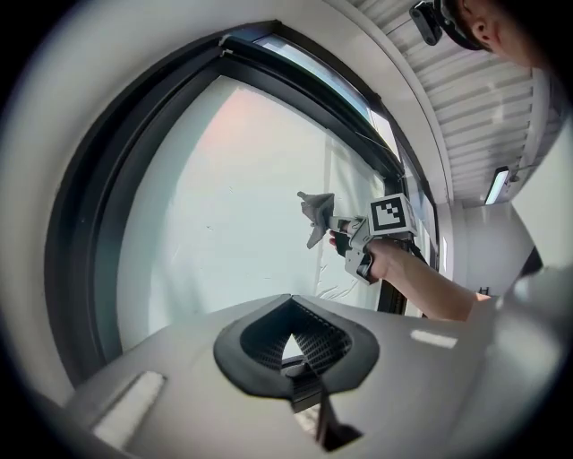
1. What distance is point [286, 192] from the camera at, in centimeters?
30.0
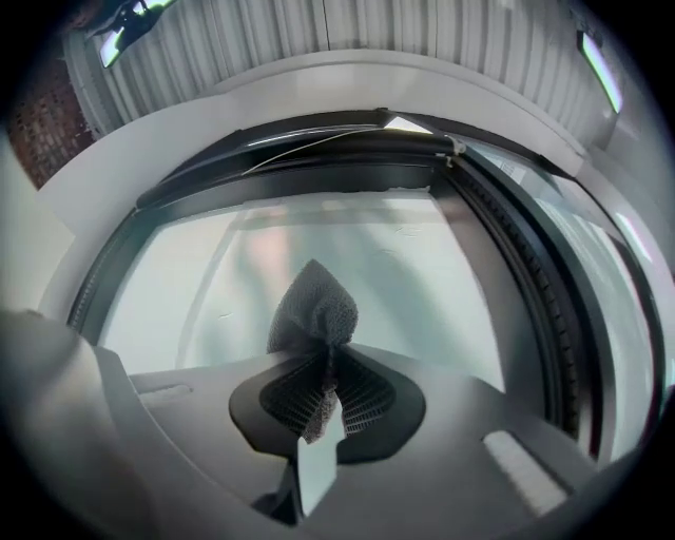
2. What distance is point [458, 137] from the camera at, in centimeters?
21.0
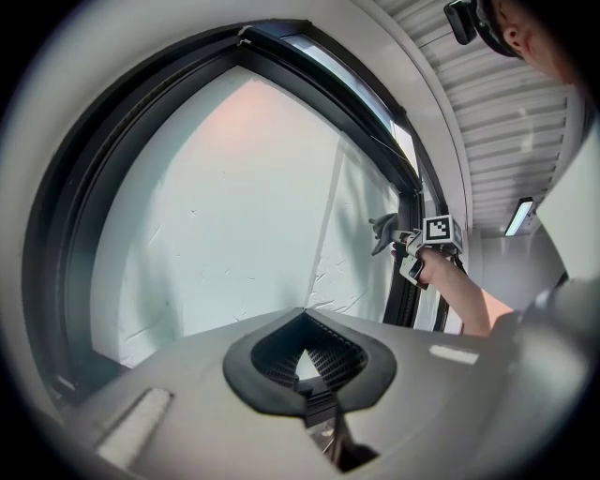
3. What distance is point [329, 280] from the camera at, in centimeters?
32.4
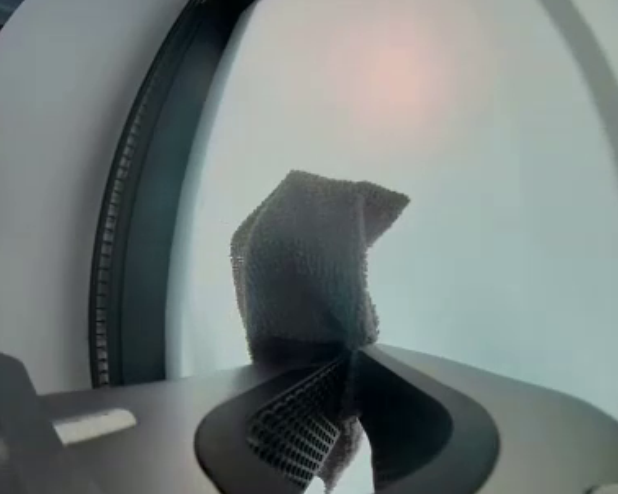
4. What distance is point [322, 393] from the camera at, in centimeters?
9.1
